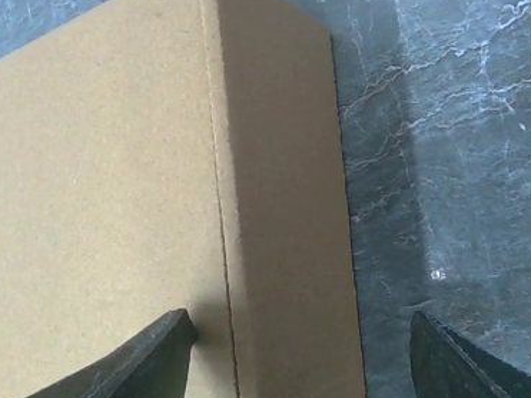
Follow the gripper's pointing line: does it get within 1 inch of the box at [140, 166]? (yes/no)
no
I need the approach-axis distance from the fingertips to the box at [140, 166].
around 4.0 centimetres
